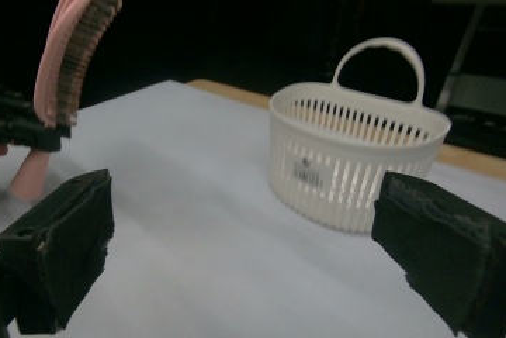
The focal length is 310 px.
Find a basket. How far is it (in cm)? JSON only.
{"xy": [370, 128], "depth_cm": 32.8}
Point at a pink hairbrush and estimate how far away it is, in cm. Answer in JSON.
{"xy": [82, 17], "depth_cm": 22.9}
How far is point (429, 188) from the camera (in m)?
0.07
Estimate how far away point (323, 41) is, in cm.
160.3
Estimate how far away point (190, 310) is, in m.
0.24
